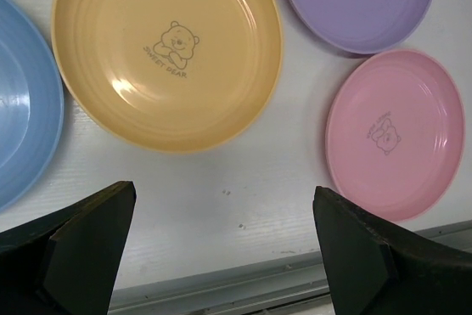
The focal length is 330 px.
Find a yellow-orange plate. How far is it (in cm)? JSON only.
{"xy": [168, 32], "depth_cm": 30.1}
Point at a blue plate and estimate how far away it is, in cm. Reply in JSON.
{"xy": [13, 92], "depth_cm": 26.5}
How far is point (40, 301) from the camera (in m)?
0.080
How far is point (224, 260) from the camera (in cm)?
35.0
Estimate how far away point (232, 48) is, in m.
0.321
